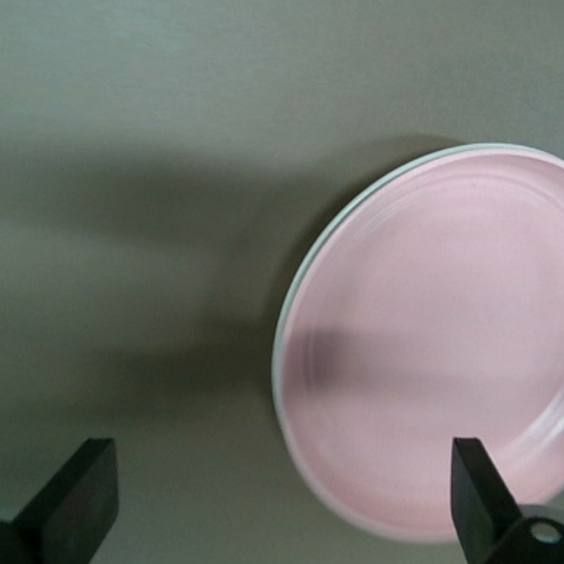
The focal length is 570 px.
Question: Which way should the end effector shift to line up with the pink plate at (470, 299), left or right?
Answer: right

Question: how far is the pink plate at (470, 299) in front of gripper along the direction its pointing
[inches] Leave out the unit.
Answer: 5.0

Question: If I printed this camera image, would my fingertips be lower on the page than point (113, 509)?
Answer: no

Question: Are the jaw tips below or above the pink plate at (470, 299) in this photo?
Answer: below

